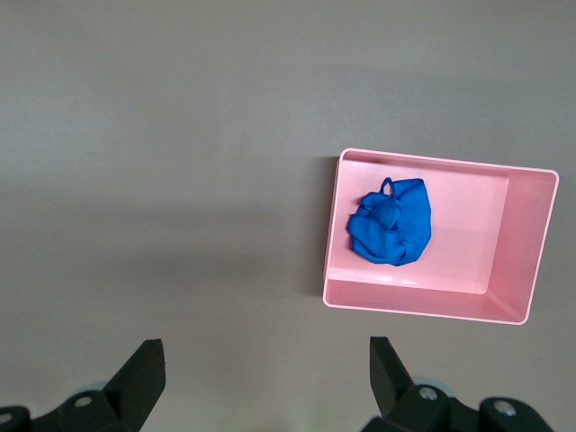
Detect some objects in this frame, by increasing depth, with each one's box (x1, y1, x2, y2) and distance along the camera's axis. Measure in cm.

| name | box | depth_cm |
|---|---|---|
| blue cloth | [347, 177, 431, 266] | 56.9 |
| pink plastic bin | [323, 148, 559, 325] | 62.9 |

